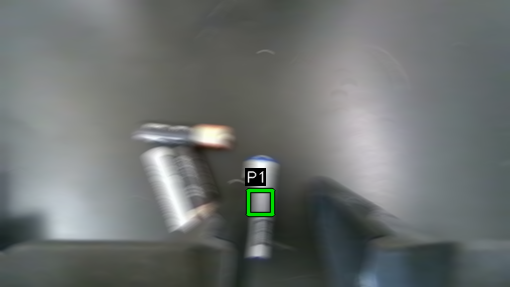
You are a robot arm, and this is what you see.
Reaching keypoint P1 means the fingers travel 0.9 centimetres to the left, 0.6 centimetres down and 0.1 centimetres back.
